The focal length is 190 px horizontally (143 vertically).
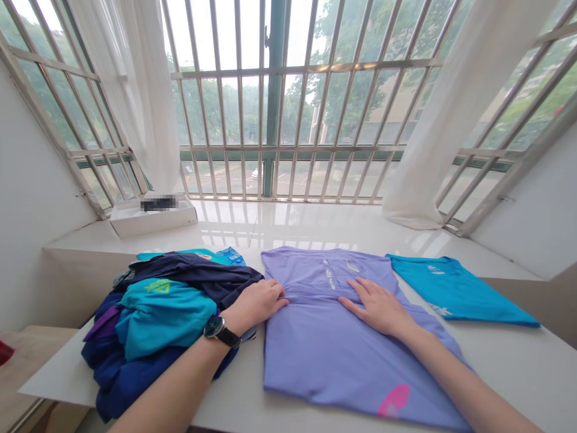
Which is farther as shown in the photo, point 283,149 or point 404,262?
point 283,149

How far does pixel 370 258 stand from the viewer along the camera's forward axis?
24.28 inches

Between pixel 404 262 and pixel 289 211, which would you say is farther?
pixel 289 211

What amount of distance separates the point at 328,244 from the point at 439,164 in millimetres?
894

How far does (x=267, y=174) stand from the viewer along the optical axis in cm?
117.1

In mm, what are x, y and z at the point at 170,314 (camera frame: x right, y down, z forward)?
(-206, 226, 292)

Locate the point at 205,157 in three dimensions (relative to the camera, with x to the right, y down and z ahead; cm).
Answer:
(-50.5, -47.5, 105.3)

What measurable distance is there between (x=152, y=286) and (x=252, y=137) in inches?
43.50

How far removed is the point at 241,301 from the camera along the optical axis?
13.85 inches

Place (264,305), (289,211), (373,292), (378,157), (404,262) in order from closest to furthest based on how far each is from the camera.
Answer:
(264,305)
(373,292)
(404,262)
(378,157)
(289,211)

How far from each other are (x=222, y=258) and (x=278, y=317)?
23.5cm

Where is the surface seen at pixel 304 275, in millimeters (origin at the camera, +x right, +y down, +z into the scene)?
(36, 211, 520)

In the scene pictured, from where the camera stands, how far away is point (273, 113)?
98.1cm

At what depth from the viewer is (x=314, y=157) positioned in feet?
3.496

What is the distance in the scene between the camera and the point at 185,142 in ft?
3.058

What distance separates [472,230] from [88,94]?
1857 millimetres

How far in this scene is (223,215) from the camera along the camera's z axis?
132.3cm

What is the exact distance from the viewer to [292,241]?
1530 mm

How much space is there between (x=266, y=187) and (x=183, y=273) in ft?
3.135

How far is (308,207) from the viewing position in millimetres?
1286

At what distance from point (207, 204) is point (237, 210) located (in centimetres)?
21.9

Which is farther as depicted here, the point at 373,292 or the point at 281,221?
the point at 281,221

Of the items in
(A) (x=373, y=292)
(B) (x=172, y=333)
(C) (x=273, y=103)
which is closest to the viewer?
(B) (x=172, y=333)
